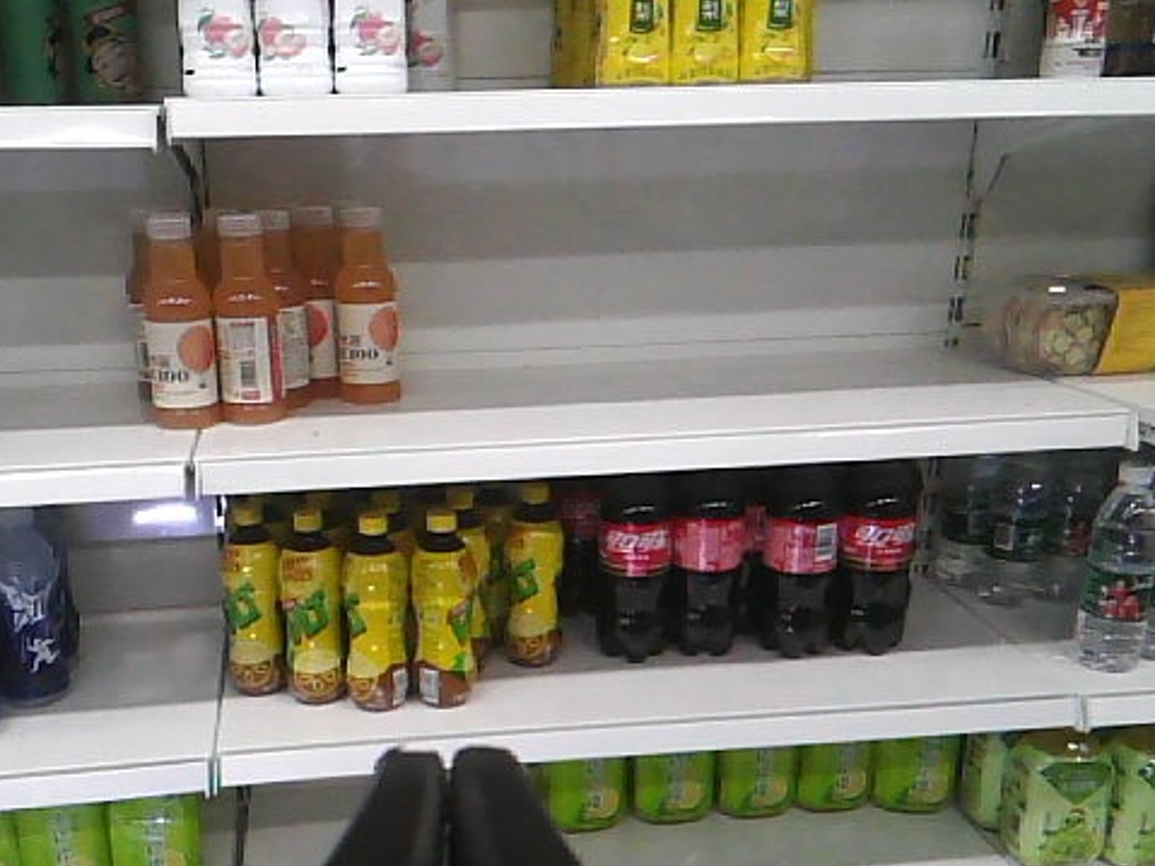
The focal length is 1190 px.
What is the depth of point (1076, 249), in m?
1.43
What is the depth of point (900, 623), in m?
1.33
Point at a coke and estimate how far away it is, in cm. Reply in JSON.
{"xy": [876, 529], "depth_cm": 127.2}
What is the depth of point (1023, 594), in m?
1.45
